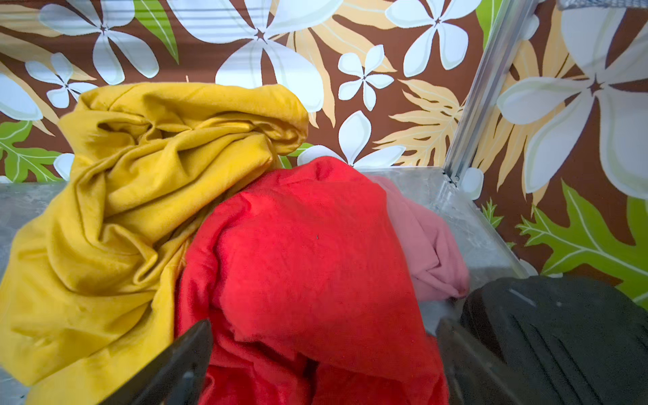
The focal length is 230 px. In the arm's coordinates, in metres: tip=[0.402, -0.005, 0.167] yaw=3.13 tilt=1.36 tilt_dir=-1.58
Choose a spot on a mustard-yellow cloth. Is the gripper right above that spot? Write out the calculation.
Mustard-yellow cloth: pixel (172, 145)
Where the gripper would land: (325, 400)
Gap right in the image: about -0.105 m
Gap up in the image: about 0.109 m
Image right, in the arm's axes = (cos(yaw), sin(yaw)) = (cos(3.13), sin(3.13)) = (-1.000, 0.012)
Image up, in the arm's axes = (-sin(yaw), cos(yaw)) = (-0.012, -1.000)
Move = gap right * image right + gap up * image up = -0.105 * (-1.000, 0.012) + 0.109 * (-0.012, -1.000) = (0.104, -0.110) m
Target = tip + move = (0.402, -0.005) + (0.104, -0.110) = (0.506, -0.115) m
Length of the move = sqrt(0.104^2 + (-0.110)^2) = 0.151 m
Lined up (within 0.02 m)? 0.151 >= 0.02, so no
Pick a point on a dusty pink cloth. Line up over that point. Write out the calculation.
Dusty pink cloth: pixel (437, 267)
Where the gripper would land: (325, 400)
Gap right in the image: about 0.125 m
Gap up in the image: about 0.109 m
Image right, in the arm's axes = (cos(yaw), sin(yaw)) = (cos(3.13), sin(3.13)) = (-1.000, 0.012)
Image up, in the arm's axes = (-sin(yaw), cos(yaw)) = (-0.012, -1.000)
Move = gap right * image right + gap up * image up = 0.125 * (-1.000, 0.012) + 0.109 * (-0.012, -1.000) = (-0.126, -0.107) m
Target = tip + move = (0.402, -0.005) + (-0.126, -0.107) = (0.276, -0.112) m
Length of the move = sqrt((-0.126)^2 + (-0.107)^2) = 0.165 m
Lined up before moving (within 0.02 m)? 0.165 >= 0.02, so no
